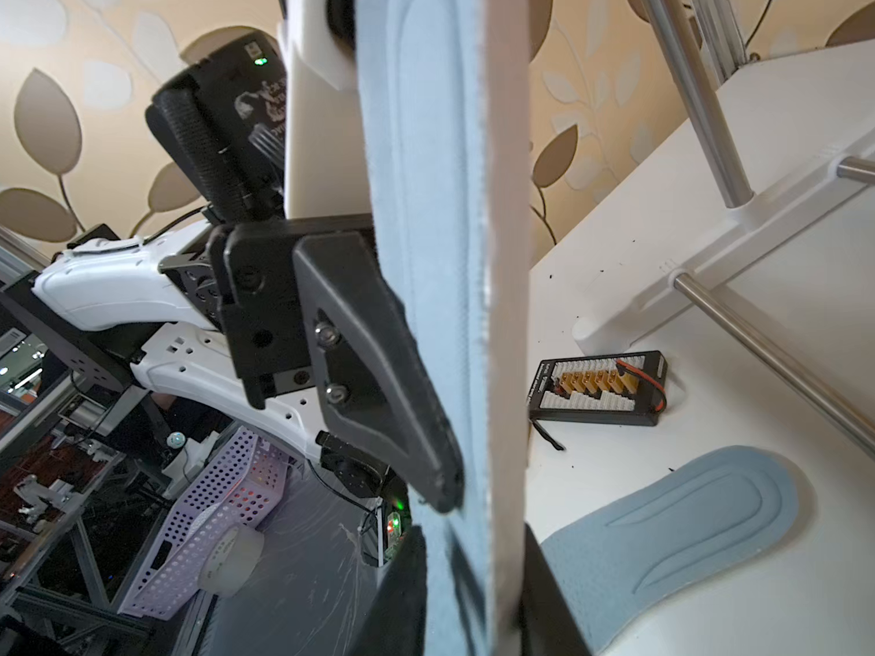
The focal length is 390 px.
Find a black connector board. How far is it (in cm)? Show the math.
Location: (587, 388)
Edges: (595, 422), (599, 356)
Size in the image = √((599 − 595)² + (422 − 356)²) = 66 px
Actual size ≈ 6.6 cm
Depth = focal length × actual size / size in the image = 390 × 6.6 / 66 = 39.0 cm
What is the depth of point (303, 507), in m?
0.689
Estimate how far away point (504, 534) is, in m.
0.067
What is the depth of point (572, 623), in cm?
6.9
